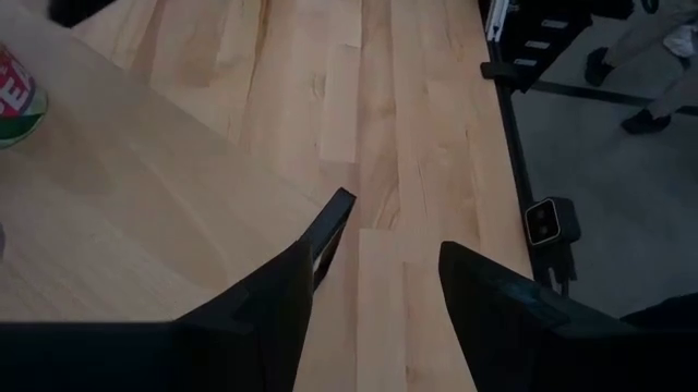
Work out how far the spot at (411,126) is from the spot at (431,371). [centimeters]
approximately 27.8 centimeters
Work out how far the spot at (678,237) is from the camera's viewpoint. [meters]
approximately 1.411 meters
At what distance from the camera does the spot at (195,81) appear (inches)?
approximately 16.5 inches
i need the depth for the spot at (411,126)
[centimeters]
approximately 44.5 centimeters
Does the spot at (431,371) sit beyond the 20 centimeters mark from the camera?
yes
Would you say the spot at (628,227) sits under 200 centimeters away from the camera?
yes
